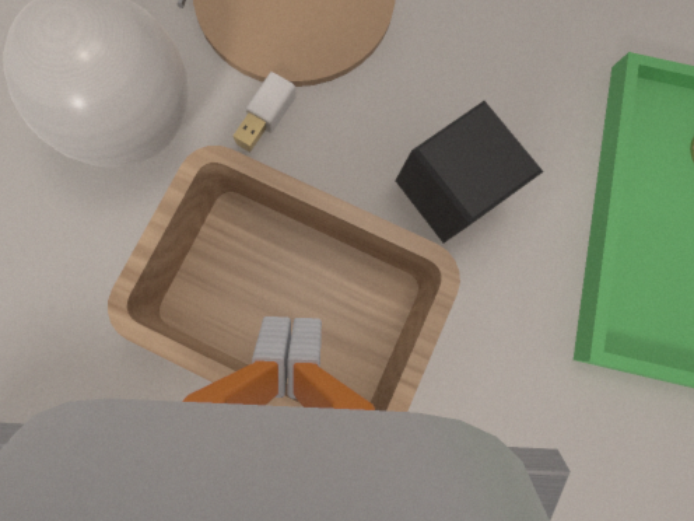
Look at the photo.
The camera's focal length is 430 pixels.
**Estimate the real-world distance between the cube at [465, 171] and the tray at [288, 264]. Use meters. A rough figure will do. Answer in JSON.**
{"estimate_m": 0.07}

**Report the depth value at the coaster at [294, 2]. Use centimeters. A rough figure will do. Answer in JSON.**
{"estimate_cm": 18}

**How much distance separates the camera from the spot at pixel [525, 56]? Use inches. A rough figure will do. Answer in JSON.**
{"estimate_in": 8}

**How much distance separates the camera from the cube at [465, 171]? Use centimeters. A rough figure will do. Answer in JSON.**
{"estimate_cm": 15}

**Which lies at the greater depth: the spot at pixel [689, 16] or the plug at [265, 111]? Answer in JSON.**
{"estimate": "spot at pixel [689, 16]"}

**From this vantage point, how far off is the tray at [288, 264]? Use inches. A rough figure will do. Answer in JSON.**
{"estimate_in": 6}

